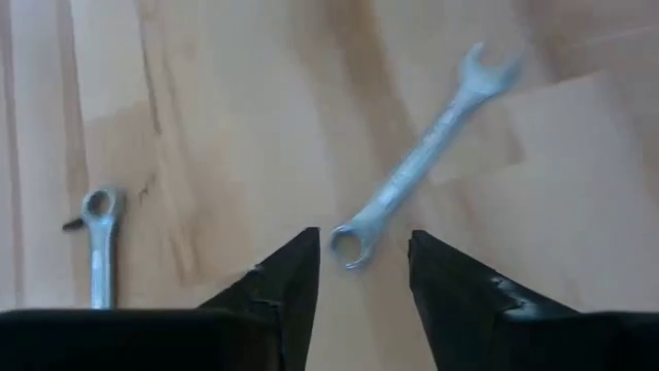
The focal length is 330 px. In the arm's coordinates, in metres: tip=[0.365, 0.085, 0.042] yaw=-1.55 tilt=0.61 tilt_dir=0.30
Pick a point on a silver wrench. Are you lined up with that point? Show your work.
Silver wrench: at (418, 160)
Spot straight below the gripper: (375, 248)
Gap right in the image ≈ 0.022 m
Gap up in the image ≈ 0.041 m
Image right, in the arm's axes = (cos(yaw), sin(yaw)) = (cos(-1.55), sin(-1.55)) = (0.021, -1.000)
Image up, in the arm's axes = (-sin(yaw), cos(yaw)) = (1.000, 0.021)
Move = gap right × image right + gap up × image up = 0.022 × (0.021, -1.000) + 0.041 × (1.000, 0.021) = (0.041, -0.021) m
Goal = tip + move = (0.365, 0.085) + (0.041, -0.021) = (0.406, 0.064) m
Distance to move = √(0.041² + (-0.021)²) = 0.046 m
Lined up (within 0.02 m)? 0.046 ≥ 0.02, so no
